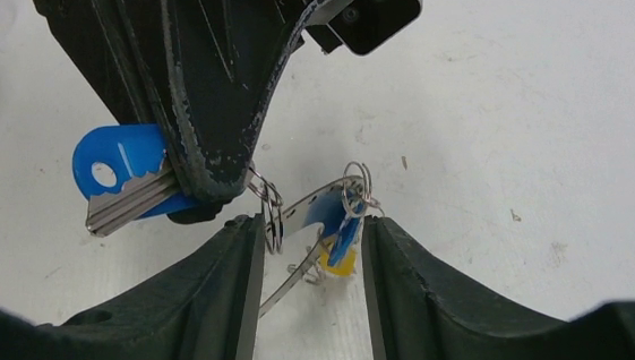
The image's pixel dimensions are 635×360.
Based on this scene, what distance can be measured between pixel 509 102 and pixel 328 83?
0.522 feet

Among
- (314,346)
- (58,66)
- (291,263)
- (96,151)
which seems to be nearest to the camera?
(96,151)

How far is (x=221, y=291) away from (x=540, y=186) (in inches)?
13.75

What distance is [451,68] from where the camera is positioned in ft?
1.448

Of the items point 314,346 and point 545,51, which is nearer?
point 314,346

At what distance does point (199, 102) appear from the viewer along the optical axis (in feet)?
0.377

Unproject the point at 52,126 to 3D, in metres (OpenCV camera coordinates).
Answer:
(-0.211, -0.043, 0.391)

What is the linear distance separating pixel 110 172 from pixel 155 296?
0.032 metres

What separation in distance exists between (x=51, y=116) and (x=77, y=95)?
1.05 inches

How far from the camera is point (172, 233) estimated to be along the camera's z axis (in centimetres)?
34.9

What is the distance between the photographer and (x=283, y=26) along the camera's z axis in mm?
157

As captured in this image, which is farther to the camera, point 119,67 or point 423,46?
point 423,46

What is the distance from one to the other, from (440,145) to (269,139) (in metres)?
0.138

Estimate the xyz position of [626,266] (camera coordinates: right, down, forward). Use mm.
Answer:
(224, 63, 352)

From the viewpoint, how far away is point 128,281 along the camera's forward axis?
1.083 feet

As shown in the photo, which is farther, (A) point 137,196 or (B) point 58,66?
(B) point 58,66

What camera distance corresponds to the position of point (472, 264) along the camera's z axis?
347mm

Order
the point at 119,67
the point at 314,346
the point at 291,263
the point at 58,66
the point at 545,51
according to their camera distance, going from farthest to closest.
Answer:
the point at 545,51, the point at 58,66, the point at 291,263, the point at 314,346, the point at 119,67

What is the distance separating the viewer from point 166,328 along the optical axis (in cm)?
6.5

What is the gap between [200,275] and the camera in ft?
0.311

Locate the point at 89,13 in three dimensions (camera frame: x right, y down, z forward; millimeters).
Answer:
(-60, -44, 128)

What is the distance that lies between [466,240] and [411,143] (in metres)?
0.091

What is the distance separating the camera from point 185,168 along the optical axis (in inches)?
4.30
